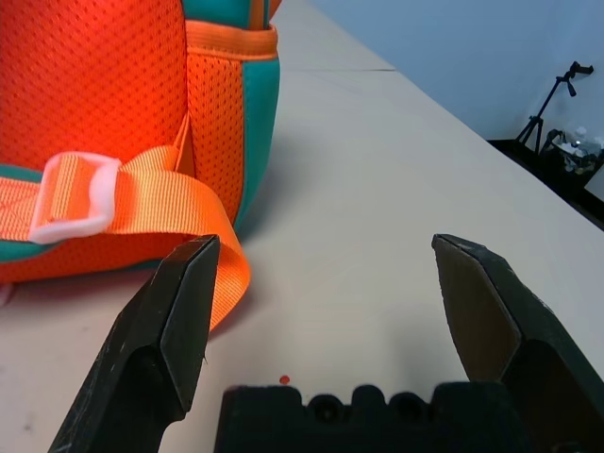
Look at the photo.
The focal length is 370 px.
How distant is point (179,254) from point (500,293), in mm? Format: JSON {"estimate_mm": 81}
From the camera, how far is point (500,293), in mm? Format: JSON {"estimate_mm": 86}
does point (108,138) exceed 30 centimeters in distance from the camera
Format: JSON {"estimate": false}
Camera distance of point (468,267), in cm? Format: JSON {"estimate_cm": 10.2}
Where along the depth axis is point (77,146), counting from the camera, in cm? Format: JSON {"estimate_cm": 14.1}
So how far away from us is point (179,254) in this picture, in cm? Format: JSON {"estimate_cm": 10.0}
